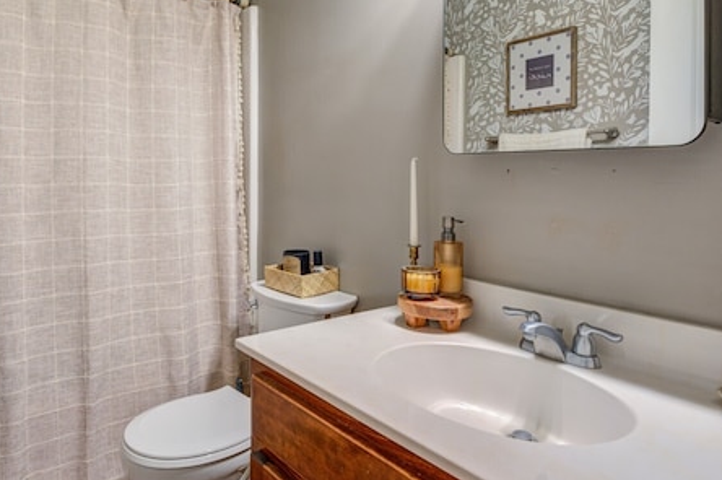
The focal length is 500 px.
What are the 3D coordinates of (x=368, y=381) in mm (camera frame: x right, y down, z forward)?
(8, 238, 857)

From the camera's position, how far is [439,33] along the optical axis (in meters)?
1.29

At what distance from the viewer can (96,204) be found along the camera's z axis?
1.63 meters

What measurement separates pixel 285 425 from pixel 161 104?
1346mm

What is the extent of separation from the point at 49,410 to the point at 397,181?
4.51 feet

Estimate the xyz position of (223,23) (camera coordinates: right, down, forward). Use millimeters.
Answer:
(-544, -851, 1895)

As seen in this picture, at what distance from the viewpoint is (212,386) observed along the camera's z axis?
6.47ft

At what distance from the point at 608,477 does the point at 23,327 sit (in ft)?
5.38

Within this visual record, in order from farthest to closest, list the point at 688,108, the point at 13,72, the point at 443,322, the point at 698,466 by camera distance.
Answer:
1. the point at 13,72
2. the point at 443,322
3. the point at 688,108
4. the point at 698,466

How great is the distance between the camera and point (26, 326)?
152 cm

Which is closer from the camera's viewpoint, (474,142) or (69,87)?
(474,142)

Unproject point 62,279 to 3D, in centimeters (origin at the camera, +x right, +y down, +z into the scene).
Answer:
(-101, 13, 159)

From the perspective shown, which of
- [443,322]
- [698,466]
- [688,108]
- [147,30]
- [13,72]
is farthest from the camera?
[147,30]

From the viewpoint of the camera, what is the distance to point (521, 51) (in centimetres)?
111

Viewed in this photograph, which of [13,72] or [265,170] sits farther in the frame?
[265,170]

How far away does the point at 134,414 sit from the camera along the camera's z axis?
1.77 meters

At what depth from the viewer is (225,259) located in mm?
1927

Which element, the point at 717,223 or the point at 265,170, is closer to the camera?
the point at 717,223

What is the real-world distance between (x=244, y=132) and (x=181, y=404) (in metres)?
1.07

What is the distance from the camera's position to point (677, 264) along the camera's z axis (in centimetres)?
95

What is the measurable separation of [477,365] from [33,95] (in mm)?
1558

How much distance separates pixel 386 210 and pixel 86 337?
111cm

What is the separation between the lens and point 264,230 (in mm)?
1996
